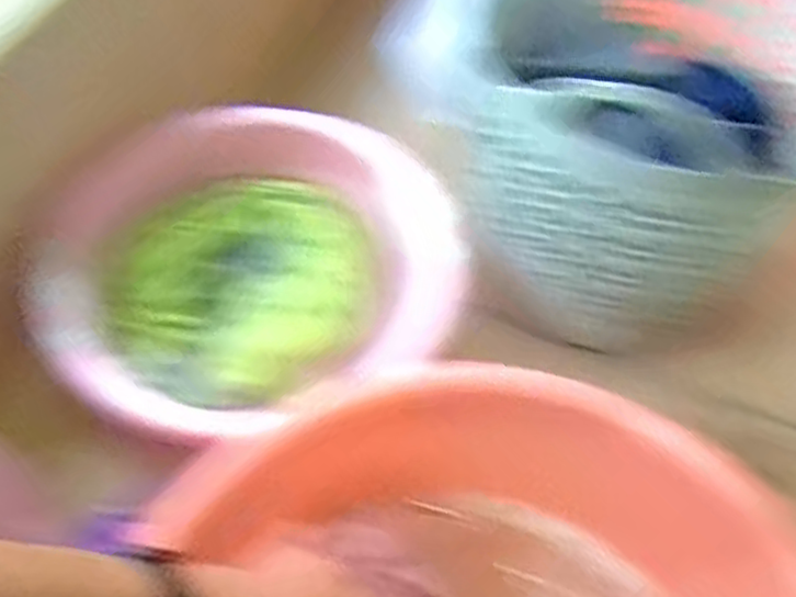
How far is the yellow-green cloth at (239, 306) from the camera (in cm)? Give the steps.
Endpoints: (102, 287), (376, 287)
Real size ≈ 25.5 cm
Size in pixels = 376 - 102 = 274 px
Focal length ≈ 790 px
Depth = focal length × real size / size in pixels = 790 × 25.5 / 274 = 73.5 cm
